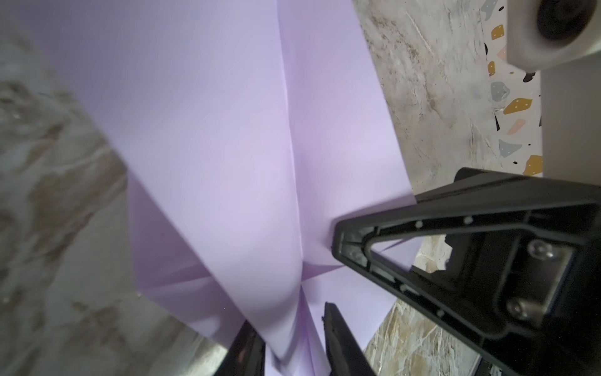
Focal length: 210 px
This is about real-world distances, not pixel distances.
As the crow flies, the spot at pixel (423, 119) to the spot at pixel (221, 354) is 28 centimetres.
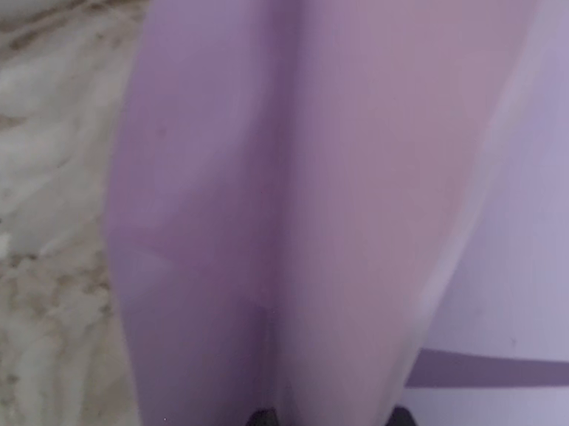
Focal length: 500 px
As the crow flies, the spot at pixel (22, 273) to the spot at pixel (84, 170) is 3 centimetres.
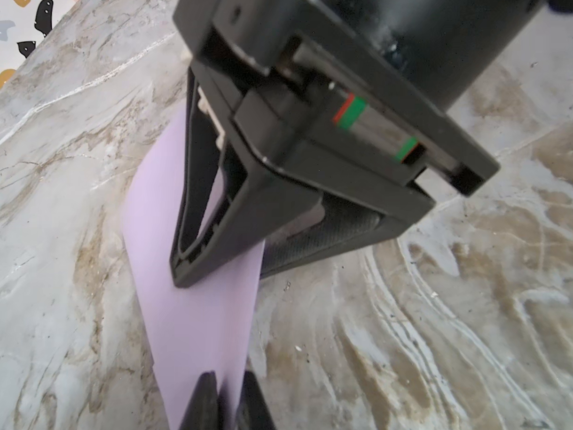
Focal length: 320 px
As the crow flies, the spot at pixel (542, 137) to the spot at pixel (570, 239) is 5 centimetres.
